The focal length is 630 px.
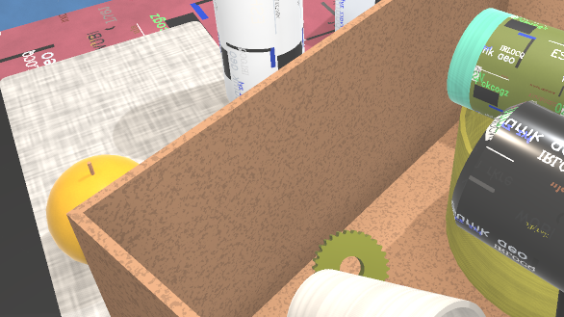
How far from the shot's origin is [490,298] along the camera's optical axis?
399 mm

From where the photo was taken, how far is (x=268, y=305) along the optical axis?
0.409 meters

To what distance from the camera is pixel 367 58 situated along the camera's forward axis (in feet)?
1.185

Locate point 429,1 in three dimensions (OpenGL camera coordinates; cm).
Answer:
(9.2, 9.8, -38.7)

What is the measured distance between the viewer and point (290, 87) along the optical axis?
1.039 ft

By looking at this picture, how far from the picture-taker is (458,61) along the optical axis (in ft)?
1.163

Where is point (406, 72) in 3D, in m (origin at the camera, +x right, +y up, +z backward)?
(0.082, 0.056, -0.409)

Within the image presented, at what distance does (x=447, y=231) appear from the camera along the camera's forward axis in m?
0.440

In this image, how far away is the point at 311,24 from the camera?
0.648 meters

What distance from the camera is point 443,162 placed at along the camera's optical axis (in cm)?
49.1

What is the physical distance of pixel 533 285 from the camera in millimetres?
361

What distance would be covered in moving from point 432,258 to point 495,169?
166 mm

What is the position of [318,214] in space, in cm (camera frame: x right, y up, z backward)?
(2.3, -3.6, -40.7)
